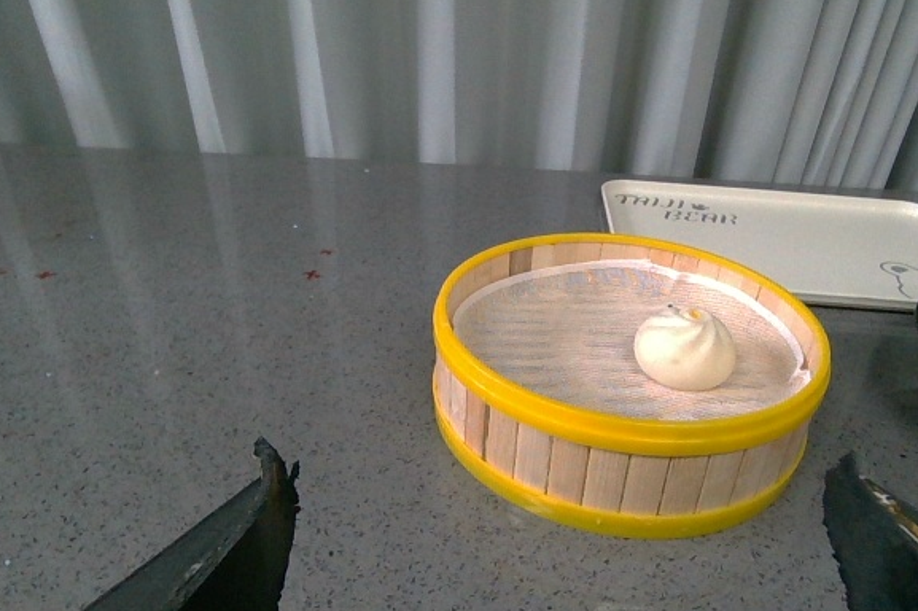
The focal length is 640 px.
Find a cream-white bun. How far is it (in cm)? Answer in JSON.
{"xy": [684, 349], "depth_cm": 34.7}
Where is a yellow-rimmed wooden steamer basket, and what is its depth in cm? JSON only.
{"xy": [626, 474], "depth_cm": 27.9}
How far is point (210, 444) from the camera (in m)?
0.339
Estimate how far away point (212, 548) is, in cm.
7.7
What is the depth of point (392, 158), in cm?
81.4
